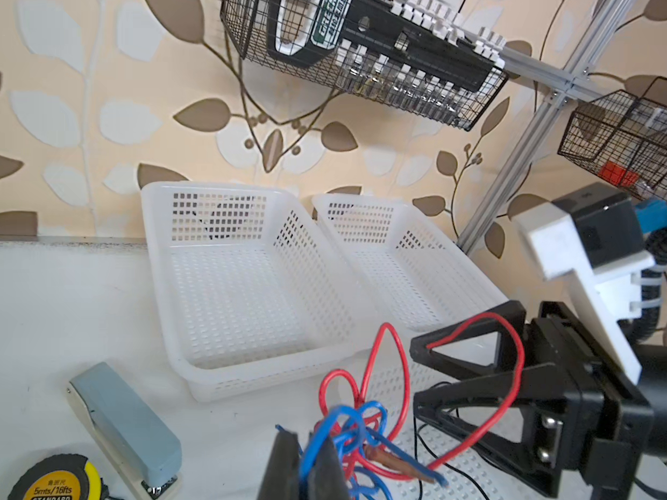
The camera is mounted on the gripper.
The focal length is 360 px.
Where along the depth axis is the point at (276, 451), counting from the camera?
0.083 m
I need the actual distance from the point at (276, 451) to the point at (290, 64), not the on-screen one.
0.411 m
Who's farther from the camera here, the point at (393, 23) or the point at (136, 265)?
the point at (136, 265)
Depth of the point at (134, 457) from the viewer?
0.305 m
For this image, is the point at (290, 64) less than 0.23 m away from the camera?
no
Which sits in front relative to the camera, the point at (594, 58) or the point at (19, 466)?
the point at (19, 466)
